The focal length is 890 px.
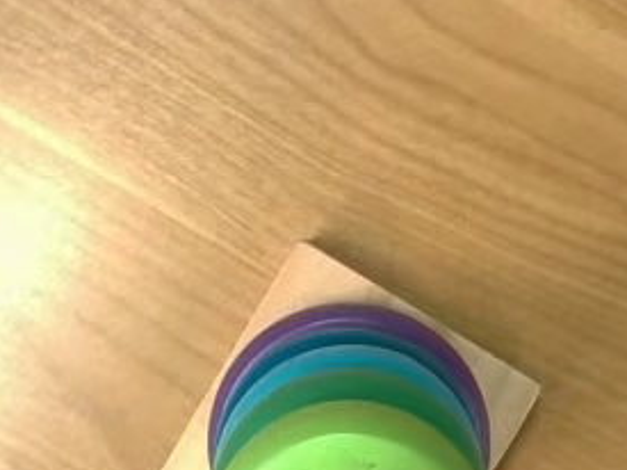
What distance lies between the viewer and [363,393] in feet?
0.603

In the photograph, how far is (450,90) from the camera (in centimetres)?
27.2

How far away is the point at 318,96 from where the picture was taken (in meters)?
0.273

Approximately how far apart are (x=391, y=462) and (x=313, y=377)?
42 millimetres

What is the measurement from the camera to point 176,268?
0.275 meters

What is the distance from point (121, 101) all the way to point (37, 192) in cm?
3.8

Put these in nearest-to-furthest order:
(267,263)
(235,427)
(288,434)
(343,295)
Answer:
(288,434) < (235,427) < (343,295) < (267,263)

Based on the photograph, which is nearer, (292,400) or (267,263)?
(292,400)

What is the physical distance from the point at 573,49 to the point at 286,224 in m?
0.103

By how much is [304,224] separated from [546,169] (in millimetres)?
76

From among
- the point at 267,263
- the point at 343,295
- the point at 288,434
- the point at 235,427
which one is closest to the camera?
the point at 288,434

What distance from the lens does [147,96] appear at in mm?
275

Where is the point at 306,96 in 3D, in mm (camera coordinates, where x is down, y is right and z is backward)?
(-42, -2, -273)

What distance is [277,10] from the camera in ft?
0.896

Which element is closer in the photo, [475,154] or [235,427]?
[235,427]

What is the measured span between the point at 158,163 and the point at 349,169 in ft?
0.192

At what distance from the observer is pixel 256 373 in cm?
22.6

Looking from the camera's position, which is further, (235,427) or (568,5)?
(568,5)

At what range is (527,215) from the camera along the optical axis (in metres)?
0.272

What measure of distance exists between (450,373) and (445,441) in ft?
0.173

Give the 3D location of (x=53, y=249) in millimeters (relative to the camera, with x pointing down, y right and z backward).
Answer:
(5, -80, -277)

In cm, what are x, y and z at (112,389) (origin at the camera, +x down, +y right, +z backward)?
(4.8, -6.2, -27.7)

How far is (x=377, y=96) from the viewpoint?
273 mm
